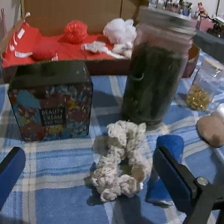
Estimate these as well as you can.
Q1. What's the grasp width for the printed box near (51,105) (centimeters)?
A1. 6.8

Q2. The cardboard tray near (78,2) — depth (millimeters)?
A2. 375

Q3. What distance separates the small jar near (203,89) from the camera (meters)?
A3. 0.190

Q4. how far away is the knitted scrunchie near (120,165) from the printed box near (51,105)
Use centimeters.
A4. 8.2

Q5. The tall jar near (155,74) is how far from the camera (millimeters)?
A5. 132

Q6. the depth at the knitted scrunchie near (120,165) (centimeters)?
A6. 13.6

